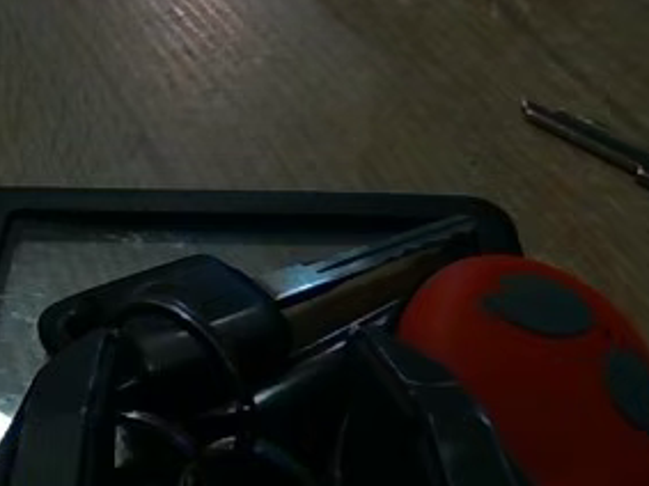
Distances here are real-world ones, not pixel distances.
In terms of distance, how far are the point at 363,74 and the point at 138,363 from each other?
0.128m

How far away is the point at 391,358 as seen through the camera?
98mm

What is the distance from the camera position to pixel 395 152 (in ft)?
0.664

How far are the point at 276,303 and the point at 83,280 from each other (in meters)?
0.052

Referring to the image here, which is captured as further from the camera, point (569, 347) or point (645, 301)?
point (645, 301)

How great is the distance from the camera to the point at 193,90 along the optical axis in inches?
8.36

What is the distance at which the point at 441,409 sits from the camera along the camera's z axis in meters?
0.089

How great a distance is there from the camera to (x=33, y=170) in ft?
0.613

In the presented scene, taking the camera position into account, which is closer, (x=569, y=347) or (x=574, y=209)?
(x=569, y=347)

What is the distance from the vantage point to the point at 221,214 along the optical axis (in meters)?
0.175

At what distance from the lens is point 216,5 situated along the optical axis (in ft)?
0.786

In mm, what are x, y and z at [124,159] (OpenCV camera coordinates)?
(-42, -18, 192)

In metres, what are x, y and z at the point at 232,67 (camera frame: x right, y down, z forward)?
(-0.022, -0.042, 0.221)

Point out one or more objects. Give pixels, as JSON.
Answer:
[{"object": "shiny inset", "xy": [37, 299]}]

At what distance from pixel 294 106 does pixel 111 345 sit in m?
0.123

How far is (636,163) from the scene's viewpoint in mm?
202

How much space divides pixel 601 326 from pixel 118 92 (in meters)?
0.124
